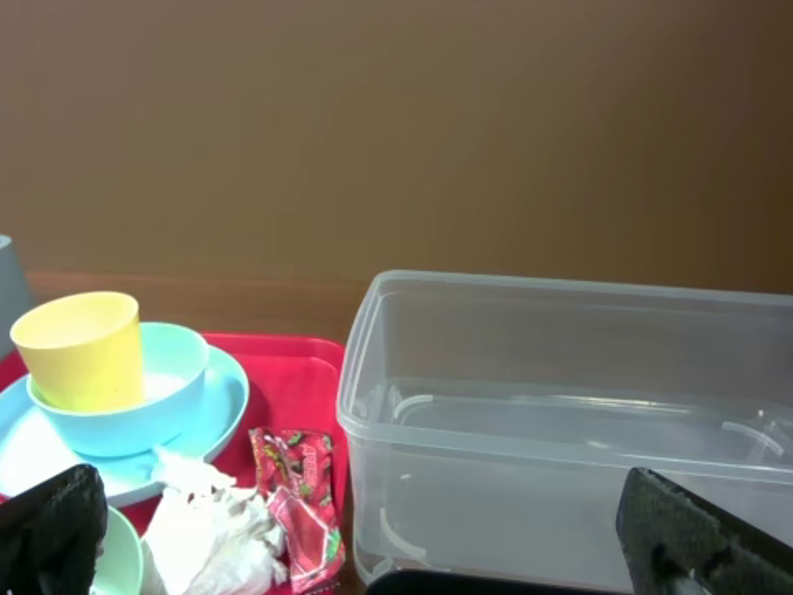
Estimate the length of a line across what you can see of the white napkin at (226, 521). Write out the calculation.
Real size ≈ 6.4 cm
Opposite edges: (151, 521), (273, 521)
Size in the image = 273 - 151 = 122 px
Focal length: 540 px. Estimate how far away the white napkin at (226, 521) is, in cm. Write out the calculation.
Distance = focal length × real size / size in the image = 540 × 6.4 / 122 = 28.3 cm
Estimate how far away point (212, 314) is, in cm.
54.6
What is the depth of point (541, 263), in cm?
60.1
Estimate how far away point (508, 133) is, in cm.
54.5
